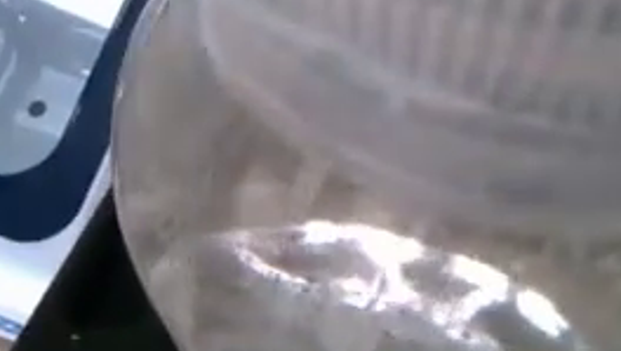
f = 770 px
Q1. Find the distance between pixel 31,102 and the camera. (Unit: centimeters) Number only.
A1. 16.4

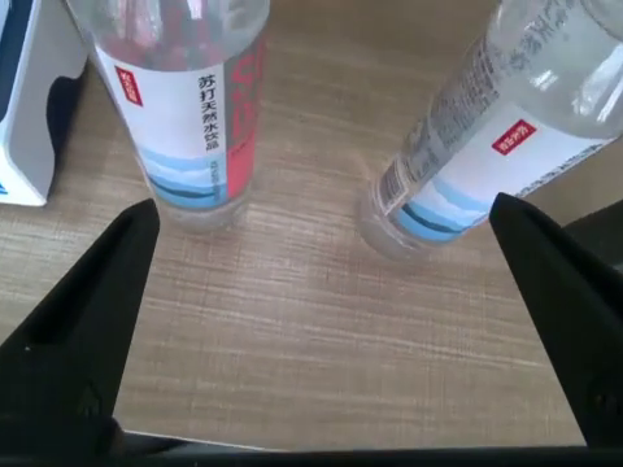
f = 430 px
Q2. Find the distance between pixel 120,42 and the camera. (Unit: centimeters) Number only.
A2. 10.7

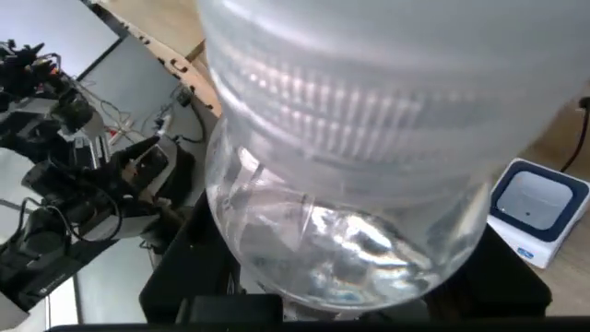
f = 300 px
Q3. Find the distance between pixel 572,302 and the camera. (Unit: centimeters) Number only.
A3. 37.1

